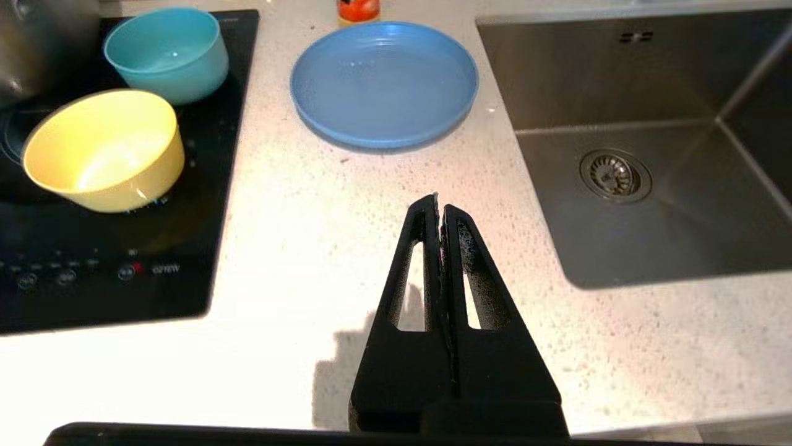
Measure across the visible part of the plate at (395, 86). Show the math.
Real span ≈ 20.5 cm
Endpoints: (290, 86), (477, 86)
Span in the image = 477 − 290 = 187 px
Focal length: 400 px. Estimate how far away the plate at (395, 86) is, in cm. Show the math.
Distance from the camera = focal length × real span / span in the image = 400 × 20.5 / 187 = 43.9 cm
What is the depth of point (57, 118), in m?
0.360
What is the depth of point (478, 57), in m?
0.509
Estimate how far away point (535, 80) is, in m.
0.637
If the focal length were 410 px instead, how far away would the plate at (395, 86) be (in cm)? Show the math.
Distance from the camera = focal length × real span / span in the image = 410 × 20.5 / 187 = 44.9 cm
